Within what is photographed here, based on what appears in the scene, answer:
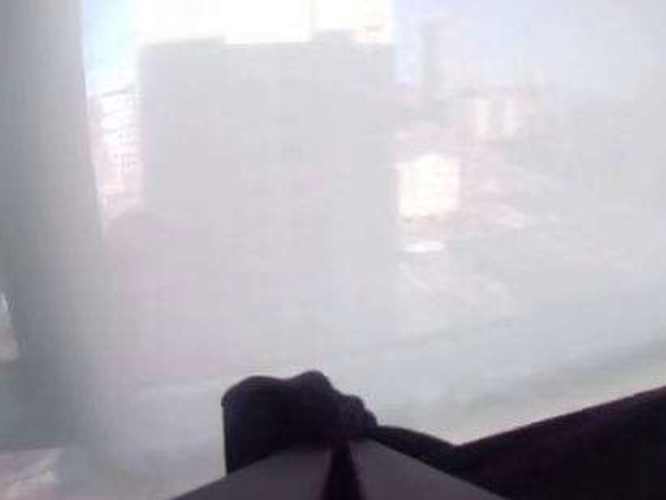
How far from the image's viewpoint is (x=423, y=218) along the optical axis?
0.698 metres

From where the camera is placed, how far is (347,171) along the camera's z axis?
2.142 feet

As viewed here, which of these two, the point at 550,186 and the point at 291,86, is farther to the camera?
the point at 550,186

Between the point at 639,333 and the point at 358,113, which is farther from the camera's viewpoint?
the point at 639,333

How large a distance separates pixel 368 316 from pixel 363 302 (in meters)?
0.022

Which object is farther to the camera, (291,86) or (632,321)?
(632,321)

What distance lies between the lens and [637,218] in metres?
0.814

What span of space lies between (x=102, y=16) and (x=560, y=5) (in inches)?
22.95

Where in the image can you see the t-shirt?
[287,412]

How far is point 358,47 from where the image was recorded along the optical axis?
24.29 inches

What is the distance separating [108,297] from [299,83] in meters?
0.327

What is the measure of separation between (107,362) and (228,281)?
0.587ft

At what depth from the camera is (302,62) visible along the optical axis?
1.981 ft

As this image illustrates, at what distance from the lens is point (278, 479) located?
0.237 ft

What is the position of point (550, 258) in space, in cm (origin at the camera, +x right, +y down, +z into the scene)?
(32.0, 0.9, 77.6)

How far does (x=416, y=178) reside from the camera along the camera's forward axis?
680 millimetres

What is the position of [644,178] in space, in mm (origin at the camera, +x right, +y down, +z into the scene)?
(501, -127, 796)

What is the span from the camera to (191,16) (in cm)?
55.7
